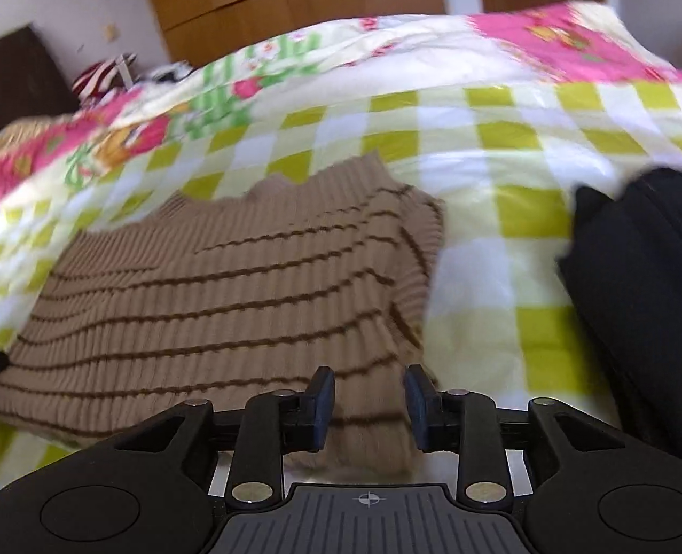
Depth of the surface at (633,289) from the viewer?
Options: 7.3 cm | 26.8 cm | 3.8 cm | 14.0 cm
14.0 cm
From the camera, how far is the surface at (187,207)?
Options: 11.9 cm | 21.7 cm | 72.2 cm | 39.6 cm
39.6 cm
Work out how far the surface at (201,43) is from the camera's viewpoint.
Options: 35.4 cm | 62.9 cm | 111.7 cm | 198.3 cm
198.3 cm
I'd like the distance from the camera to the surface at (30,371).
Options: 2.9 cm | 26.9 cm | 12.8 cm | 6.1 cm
26.9 cm
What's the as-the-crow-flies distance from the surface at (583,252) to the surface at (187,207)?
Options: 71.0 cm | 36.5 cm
36.5 cm
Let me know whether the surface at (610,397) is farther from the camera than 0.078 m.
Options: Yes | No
Yes
